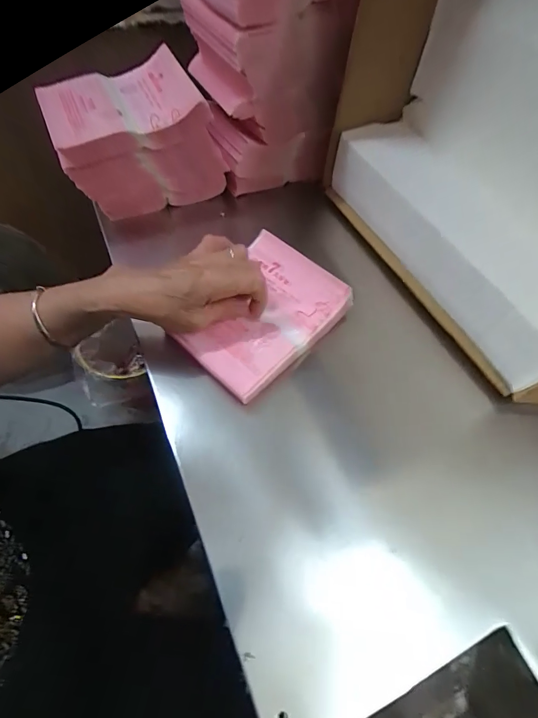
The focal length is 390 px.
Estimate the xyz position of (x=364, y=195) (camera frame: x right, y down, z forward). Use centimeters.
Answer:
(11.2, -19.2, 45.3)

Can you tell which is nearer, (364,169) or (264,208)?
(364,169)

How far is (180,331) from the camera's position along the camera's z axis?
1.156ft

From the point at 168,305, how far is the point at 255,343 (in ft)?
0.308

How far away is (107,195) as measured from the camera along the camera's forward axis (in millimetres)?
437

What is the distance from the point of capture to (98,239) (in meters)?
0.875

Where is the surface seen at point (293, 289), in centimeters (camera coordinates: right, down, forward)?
(2.6, -7.5, 41.6)

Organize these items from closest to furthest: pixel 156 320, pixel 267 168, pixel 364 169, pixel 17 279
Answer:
pixel 156 320, pixel 364 169, pixel 267 168, pixel 17 279

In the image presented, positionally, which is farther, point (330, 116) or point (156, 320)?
point (330, 116)

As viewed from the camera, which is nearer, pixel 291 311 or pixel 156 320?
pixel 156 320

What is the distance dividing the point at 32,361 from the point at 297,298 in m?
0.988

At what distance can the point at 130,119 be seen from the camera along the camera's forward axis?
404 mm

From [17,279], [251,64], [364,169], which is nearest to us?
[251,64]

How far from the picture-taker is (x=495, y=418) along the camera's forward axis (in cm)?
48.6

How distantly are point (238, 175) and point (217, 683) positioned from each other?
23.47 inches

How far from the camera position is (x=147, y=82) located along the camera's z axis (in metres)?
0.439

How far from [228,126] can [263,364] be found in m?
0.293

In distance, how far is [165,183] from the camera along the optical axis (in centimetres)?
45.9

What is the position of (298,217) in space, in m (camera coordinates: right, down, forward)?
(0.039, -0.188, 0.511)

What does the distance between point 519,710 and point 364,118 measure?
62.6cm

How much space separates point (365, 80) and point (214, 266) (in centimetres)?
22.8

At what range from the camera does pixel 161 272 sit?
326 millimetres

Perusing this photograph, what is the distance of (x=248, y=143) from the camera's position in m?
0.462
